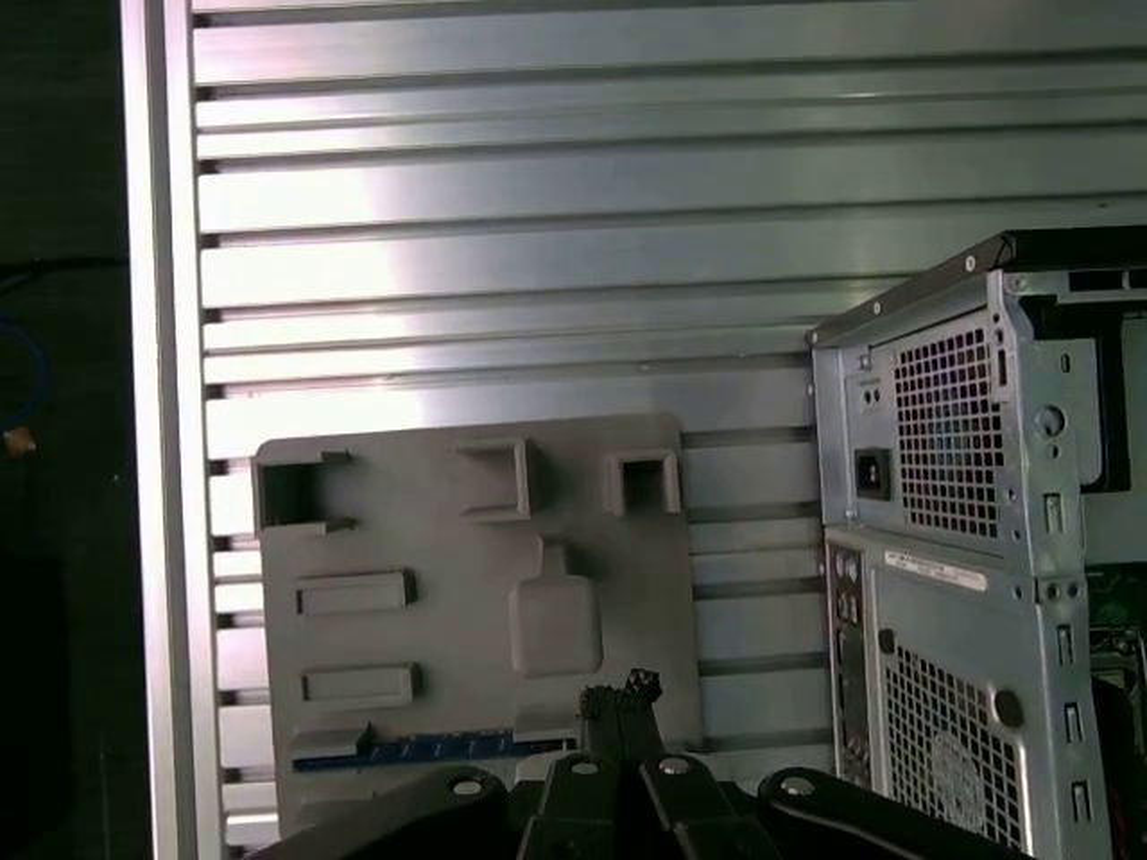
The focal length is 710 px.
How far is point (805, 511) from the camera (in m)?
0.374
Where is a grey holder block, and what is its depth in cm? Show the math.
Pixel: (556, 619)
Endpoints: (510, 611), (597, 605)
Span in pixels = sqrt((597 - 510)^2 + (611 - 605)^2) = 87 px
Physical span ≈ 2.8 cm
Depth = focal length * physical span / span in pixels = 710 * 2.8 / 87 = 22.9 cm
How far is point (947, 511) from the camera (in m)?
0.270
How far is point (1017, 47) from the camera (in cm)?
38.0
